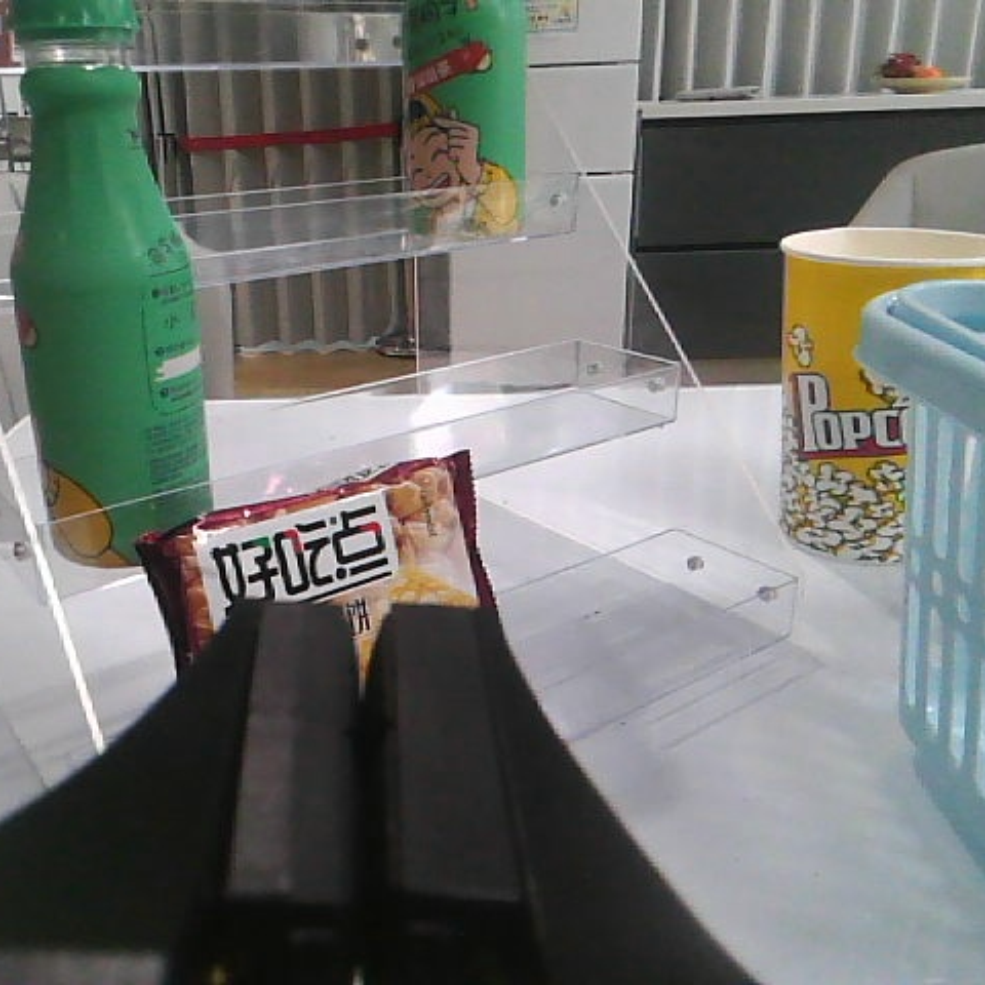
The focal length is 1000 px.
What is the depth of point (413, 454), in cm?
42.5
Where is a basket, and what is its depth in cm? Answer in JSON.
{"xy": [942, 339], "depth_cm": 32.7}
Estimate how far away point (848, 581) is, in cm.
56.5
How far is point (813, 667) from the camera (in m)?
0.484
